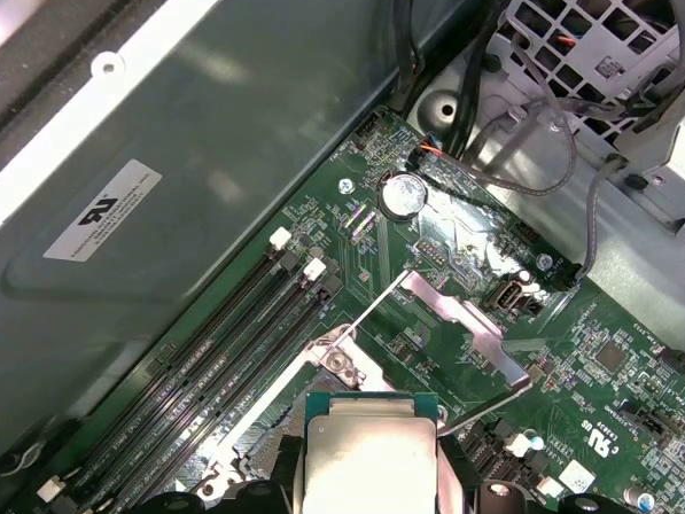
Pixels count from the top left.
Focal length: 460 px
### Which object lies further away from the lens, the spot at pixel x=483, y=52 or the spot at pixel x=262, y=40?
the spot at pixel x=483, y=52

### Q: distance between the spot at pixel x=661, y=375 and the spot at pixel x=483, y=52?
approximately 18.2 centimetres

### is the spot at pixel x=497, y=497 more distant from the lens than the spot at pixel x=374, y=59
nope

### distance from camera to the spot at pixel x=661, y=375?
approximately 20.8 centimetres

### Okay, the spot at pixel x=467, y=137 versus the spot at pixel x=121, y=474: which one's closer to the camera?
the spot at pixel x=121, y=474

